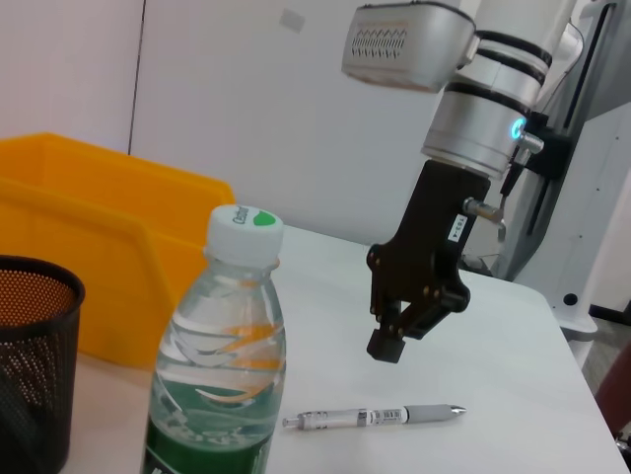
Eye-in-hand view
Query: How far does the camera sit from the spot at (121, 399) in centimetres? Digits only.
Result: 40.8
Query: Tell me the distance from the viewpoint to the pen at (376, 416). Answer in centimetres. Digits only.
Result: 43.8
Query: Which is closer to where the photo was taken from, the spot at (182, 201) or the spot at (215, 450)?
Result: spot at (215, 450)
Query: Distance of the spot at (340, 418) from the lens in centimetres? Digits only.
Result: 42.9
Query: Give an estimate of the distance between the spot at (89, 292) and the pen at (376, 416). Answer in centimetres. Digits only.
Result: 22.3
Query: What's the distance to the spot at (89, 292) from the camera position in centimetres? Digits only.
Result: 42.5
